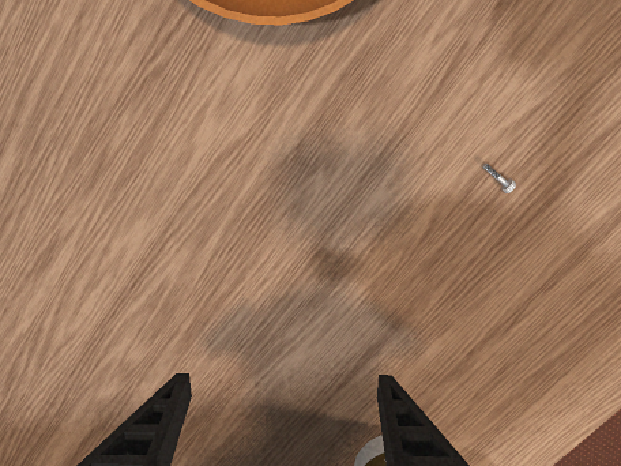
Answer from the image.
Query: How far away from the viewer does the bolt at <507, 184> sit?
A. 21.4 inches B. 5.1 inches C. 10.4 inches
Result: C.
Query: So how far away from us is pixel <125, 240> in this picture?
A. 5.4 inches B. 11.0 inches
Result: B.
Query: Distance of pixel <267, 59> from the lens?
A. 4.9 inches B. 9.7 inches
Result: B.
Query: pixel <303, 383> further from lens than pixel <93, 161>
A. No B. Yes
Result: B.
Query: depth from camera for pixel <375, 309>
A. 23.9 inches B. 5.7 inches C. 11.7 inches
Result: C.
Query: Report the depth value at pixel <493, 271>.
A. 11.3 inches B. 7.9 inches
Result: A.
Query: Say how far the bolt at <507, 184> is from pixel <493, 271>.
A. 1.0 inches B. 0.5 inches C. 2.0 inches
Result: C.
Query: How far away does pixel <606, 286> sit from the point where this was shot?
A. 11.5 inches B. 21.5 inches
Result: A.
